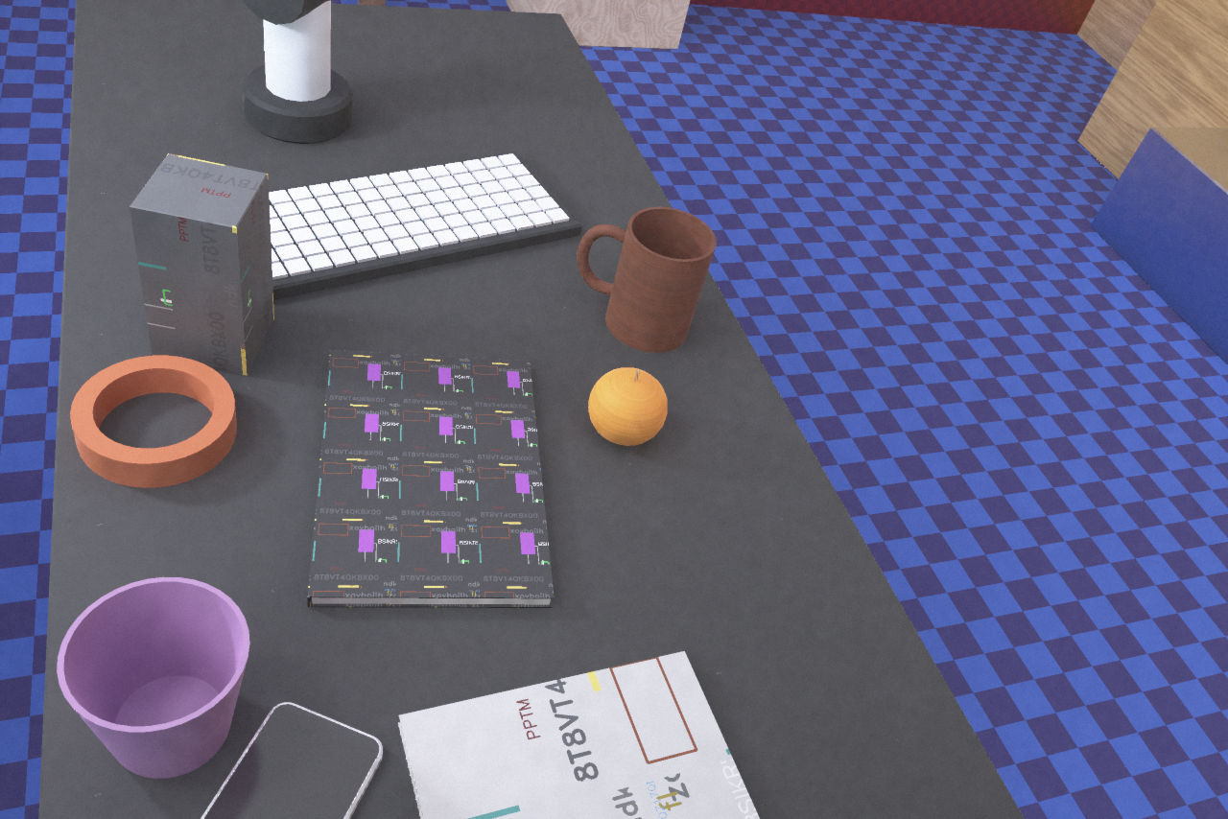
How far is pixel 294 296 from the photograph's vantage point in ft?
2.79

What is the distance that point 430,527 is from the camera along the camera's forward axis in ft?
2.29

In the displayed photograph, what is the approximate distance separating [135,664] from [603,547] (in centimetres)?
30.2

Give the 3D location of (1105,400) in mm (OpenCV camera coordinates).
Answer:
(1026, -19, 2186)

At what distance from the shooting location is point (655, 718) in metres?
0.63

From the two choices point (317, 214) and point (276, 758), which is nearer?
point (276, 758)

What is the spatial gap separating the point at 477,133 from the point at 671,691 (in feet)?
2.14

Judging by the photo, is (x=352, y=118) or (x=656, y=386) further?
(x=352, y=118)

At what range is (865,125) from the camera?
2.85 m

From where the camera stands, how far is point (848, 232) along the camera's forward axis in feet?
8.05

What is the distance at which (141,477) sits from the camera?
68.4 cm

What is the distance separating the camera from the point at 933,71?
3193mm

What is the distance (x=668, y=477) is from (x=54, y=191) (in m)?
1.71

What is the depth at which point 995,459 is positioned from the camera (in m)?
1.99

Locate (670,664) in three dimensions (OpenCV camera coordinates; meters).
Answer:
(0.035, 0.161, 0.663)

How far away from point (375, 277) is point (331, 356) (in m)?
0.11

